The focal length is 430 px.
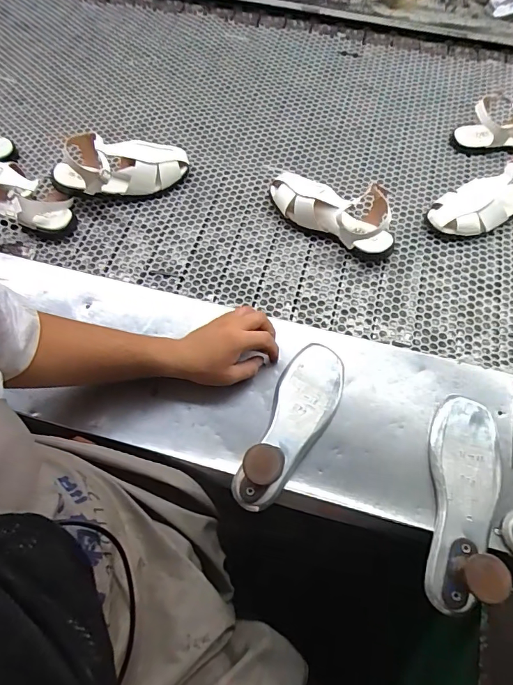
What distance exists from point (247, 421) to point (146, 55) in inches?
38.75

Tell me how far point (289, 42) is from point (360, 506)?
1.105 metres

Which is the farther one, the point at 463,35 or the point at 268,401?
the point at 463,35

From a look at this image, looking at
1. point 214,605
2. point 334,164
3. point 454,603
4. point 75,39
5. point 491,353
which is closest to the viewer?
point 454,603

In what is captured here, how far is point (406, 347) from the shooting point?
0.668 metres

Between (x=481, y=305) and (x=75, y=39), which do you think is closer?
(x=481, y=305)

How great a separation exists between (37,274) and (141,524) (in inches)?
18.10

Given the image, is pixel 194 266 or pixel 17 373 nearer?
pixel 17 373

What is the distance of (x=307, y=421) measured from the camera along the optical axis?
0.596m

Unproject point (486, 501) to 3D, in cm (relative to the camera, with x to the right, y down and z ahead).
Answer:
(29.5, 20.5, 55.5)

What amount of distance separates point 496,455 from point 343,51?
999 millimetres

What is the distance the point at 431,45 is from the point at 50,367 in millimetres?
1167

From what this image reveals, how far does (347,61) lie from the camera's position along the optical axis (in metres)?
1.066

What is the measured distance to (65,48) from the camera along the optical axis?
1.121 metres

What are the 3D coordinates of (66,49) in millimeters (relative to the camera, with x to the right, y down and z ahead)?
(-493, -759, 1121)

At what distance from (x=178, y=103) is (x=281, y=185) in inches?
17.75

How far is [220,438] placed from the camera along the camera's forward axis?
23.60 inches

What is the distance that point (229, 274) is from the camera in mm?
753

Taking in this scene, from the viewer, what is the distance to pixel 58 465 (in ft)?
1.611

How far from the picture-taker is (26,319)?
511mm

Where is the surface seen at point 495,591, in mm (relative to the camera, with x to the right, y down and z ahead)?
(241, 252, 437)

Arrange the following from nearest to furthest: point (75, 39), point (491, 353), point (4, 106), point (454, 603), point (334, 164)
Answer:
point (454, 603)
point (491, 353)
point (334, 164)
point (4, 106)
point (75, 39)

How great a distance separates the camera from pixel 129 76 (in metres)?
1.052
